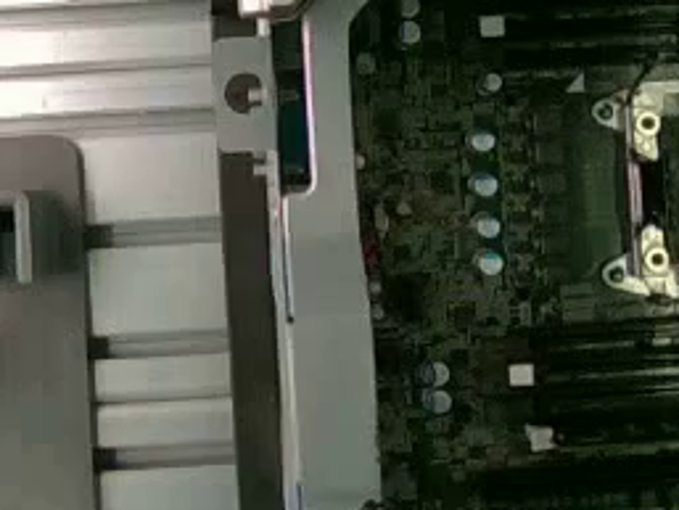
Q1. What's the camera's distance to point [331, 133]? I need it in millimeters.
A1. about 222mm

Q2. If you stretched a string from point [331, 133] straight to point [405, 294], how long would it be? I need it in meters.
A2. about 0.146m

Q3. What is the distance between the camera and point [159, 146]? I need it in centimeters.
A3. about 37.1cm

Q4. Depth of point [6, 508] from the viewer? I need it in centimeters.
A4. about 36.9cm

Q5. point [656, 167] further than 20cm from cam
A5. yes

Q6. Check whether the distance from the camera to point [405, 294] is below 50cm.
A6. yes

